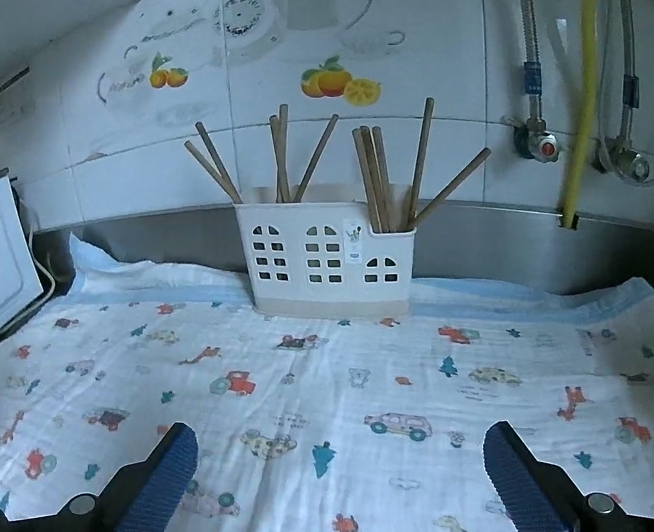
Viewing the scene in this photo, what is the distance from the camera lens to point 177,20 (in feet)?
1.395

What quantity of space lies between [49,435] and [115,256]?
14.37 inches

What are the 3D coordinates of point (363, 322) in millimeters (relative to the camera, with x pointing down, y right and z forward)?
(64, 42, 429)

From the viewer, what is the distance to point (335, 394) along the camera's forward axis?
12.75 inches

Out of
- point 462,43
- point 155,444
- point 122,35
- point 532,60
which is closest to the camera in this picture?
point 155,444

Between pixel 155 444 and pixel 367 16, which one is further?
pixel 367 16

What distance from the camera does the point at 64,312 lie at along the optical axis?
1.664ft

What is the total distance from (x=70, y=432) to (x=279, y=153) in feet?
1.118

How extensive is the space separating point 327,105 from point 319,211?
0.167 metres

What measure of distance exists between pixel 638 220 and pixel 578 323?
0.681 ft

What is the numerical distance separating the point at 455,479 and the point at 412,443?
47 mm

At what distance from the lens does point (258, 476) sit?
9.73 inches

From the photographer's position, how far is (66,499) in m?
0.214

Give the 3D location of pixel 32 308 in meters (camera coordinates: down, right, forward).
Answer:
(0.053, -0.549, 0.544)

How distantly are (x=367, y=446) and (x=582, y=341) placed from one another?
11.18 inches

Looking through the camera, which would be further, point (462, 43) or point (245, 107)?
point (245, 107)

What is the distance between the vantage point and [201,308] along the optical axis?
0.485 metres

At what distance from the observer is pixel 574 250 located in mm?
439

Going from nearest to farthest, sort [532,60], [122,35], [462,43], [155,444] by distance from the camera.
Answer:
[155,444], [532,60], [462,43], [122,35]

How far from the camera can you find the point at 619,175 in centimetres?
36.9

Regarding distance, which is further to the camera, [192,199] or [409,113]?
[192,199]

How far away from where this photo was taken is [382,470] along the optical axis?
9.66 inches

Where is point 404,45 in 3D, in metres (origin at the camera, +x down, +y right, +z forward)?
(-0.276, 0.091, 0.405)
